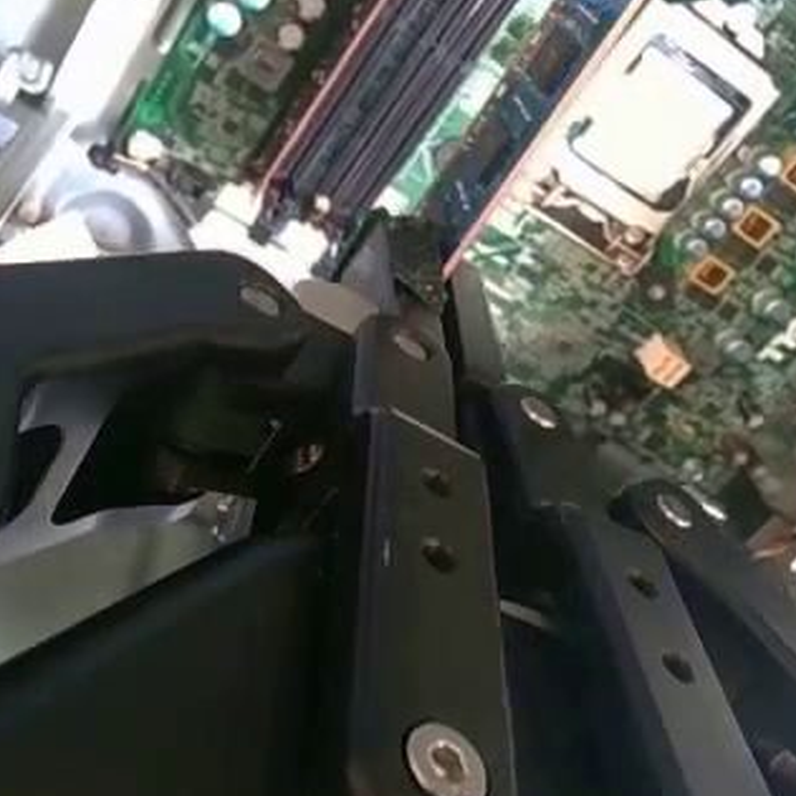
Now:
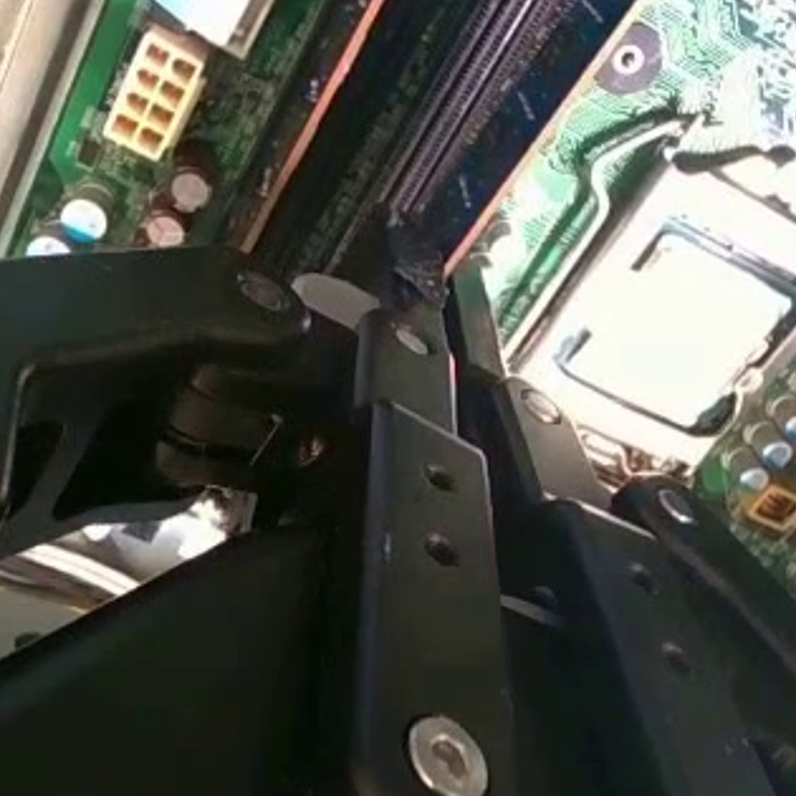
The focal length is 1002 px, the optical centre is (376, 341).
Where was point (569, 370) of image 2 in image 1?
[574, 147]
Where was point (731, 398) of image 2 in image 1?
[685, 182]
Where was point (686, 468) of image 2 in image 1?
[649, 238]
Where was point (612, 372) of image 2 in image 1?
[604, 152]
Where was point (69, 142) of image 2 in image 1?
out of view
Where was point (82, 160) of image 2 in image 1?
out of view
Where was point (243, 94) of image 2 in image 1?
out of view
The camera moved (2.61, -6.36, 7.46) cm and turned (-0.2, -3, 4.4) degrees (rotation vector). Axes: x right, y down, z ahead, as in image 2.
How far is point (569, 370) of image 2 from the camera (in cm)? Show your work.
Match in image 1: (574, 147)
Lens distortion: small
Without the rotation = (574, 147) rotated by (0.2, 3, -4.4) degrees = (613, 124)
Shift in y = 124 − 370 = -246 px
Pixels from centre = 124 − 341 = -217 px
Depth = (focal length × move down − pixels from centre × move ahead) / shift = (1002 × (-6.36) − (-217) × 7.46) / (-246) = (-6372.72 − (-1618.82)) / (-246) = -4753.9 / (-246) = 19.3 cm
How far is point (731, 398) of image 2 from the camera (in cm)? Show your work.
Match in image 1: (685, 182)
Lens distortion: small
Without the rotation = (685, 182) rotated by (0.2, 3, -4.4) degrees = (730, 150)
Shift in y = 150 − 398 = -248 px
Pixels from centre = 150 − 341 = -191 px
Depth = (focal length × move down − pixels from centre × move ahead) / shift = (1002 × (-6.36) − (-191) × 7.46) / (-248) = (-6372.72 − (-1424.86)) / (-248) = -4947.86 / (-248) = 20.0 cm
